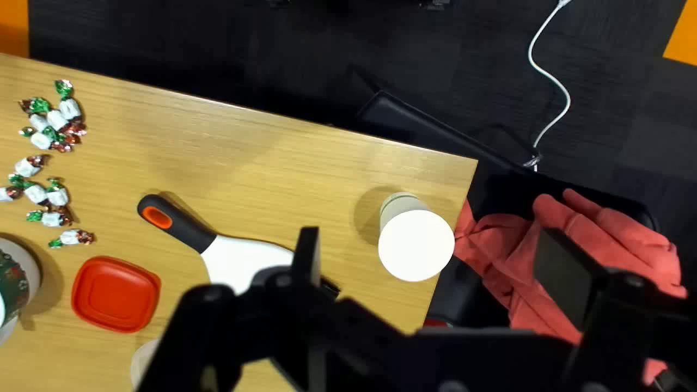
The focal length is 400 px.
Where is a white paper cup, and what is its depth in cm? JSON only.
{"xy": [415, 244], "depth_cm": 46.6}
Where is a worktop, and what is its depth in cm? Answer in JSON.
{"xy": [283, 175], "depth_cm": 53.3}
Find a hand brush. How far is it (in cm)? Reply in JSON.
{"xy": [237, 259], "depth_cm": 54.8}
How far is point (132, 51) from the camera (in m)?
1.19
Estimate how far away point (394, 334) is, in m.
0.09
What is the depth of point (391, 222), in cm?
45.5
